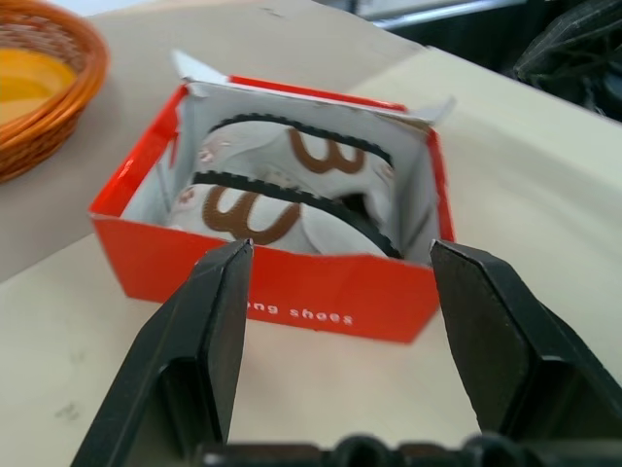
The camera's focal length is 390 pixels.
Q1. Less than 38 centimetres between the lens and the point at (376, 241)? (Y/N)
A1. Y

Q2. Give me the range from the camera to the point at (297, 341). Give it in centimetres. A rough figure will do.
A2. 24 centimetres

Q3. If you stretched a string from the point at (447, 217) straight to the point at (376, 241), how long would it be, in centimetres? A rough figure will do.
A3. 4 centimetres

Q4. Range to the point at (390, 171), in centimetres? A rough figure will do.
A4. 29 centimetres

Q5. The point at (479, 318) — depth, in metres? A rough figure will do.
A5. 0.08 metres

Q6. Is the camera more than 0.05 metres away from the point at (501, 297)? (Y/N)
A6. Y

